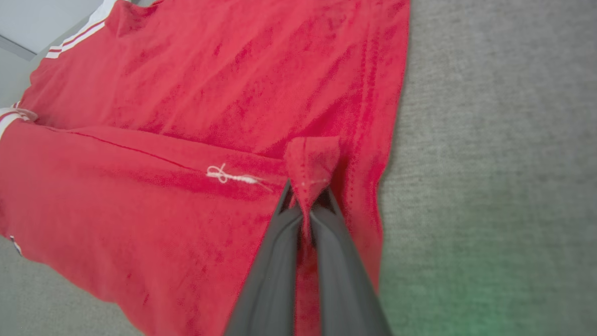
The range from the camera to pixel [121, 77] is 7.5 inches.
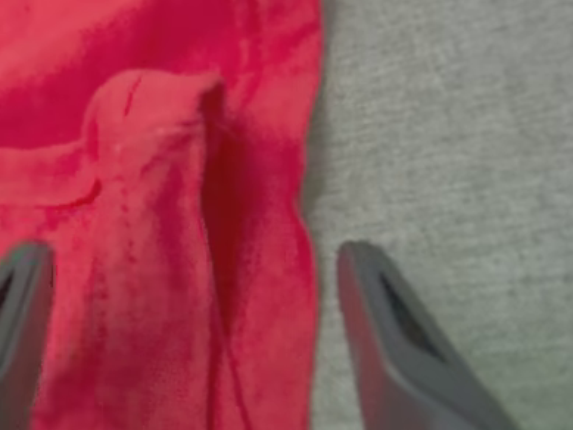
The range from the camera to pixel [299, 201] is 5.1 inches.
